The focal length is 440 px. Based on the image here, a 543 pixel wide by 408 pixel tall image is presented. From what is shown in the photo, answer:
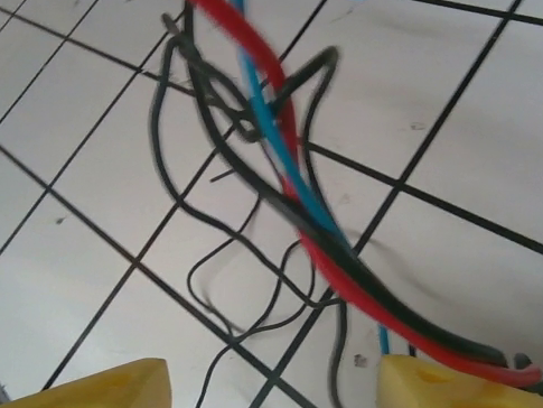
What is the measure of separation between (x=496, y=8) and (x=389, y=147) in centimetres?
8.8

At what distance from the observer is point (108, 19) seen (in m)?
0.343

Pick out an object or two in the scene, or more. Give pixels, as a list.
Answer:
- dark cable [410,318]

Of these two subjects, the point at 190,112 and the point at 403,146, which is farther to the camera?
the point at 190,112

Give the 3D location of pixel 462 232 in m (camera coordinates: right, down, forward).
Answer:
(0.078, 0.012, 0.180)

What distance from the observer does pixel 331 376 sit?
176 mm

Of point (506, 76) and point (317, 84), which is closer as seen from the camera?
point (506, 76)

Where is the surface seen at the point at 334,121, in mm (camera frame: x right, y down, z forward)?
(32, -42, 226)

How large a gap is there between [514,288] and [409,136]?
81mm

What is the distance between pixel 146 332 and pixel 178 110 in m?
0.133

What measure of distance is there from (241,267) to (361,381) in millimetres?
75

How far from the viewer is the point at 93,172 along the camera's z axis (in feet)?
0.913

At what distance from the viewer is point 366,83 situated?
22.8 cm

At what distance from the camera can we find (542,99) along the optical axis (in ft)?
0.627

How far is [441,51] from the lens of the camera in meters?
0.219

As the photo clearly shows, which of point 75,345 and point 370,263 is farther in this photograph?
point 75,345

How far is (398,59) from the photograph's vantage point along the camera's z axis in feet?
0.744

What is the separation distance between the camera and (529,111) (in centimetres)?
19.1
